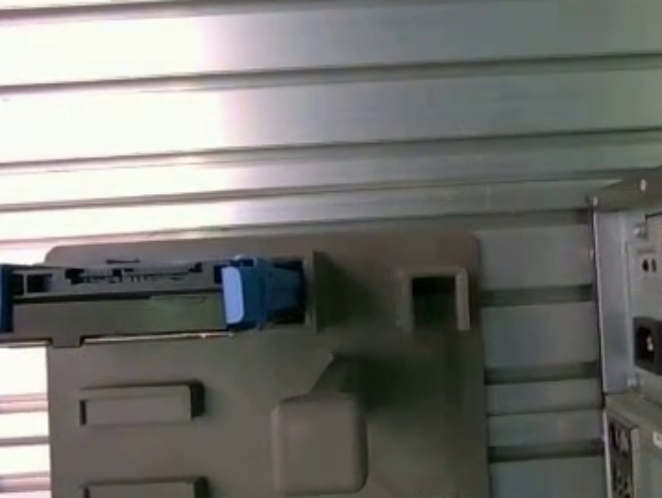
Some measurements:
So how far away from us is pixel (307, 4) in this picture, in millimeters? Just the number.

384

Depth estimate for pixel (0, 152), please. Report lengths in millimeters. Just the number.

395

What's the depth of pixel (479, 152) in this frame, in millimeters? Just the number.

373

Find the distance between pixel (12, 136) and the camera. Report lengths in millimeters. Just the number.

395

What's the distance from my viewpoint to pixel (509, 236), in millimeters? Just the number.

370

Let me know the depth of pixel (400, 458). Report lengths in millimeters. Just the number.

366

